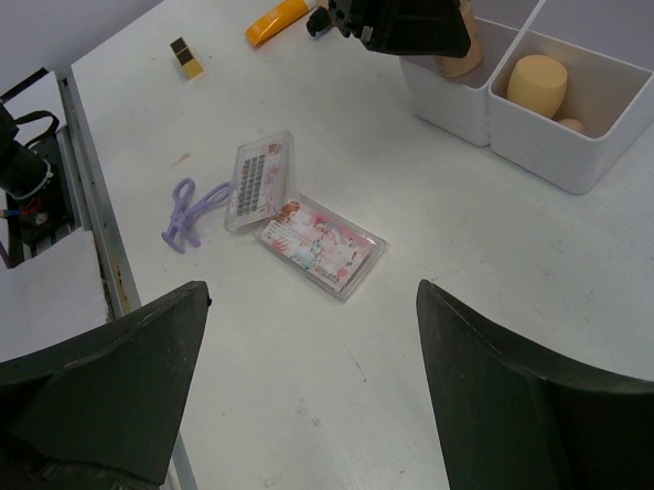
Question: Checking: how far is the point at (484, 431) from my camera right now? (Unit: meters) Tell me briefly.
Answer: From the viewpoint of this photo, the point at (484, 431) is 0.085 m away.

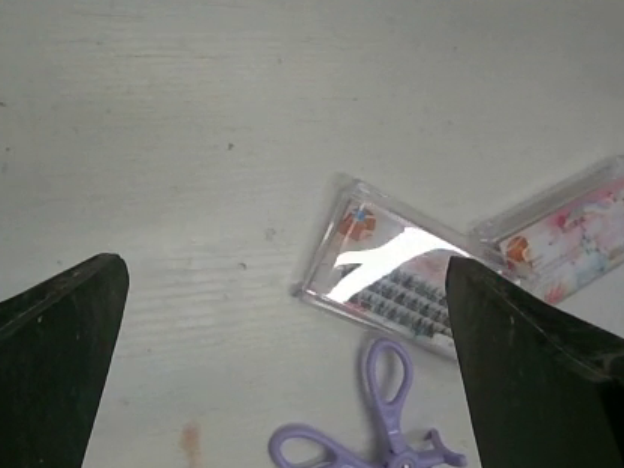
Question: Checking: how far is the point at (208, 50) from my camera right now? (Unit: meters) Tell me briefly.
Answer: From the viewpoint of this photo, the point at (208, 50) is 0.254 m away.

